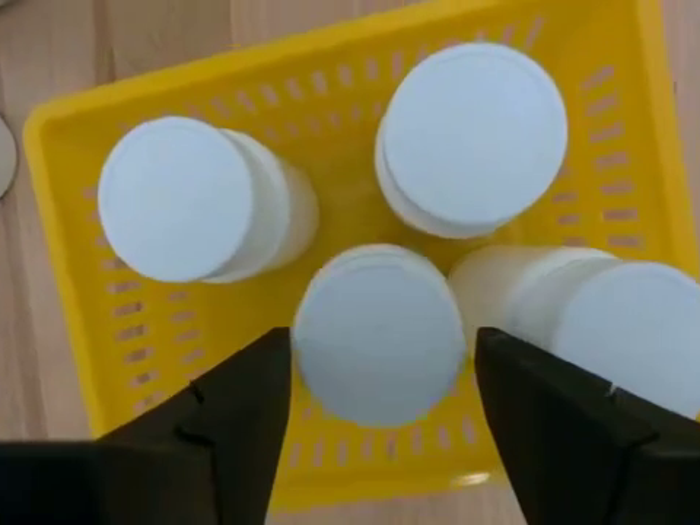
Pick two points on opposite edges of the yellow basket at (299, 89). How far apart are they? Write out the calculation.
Real size ≈ 14.9 cm
Opposite edges: (56, 272), (672, 108)
Size in pixels = √((672 - 56)² + (272 - 108)²) = 637 px
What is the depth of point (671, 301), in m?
0.084
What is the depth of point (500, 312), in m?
0.105
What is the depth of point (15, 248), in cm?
18.5
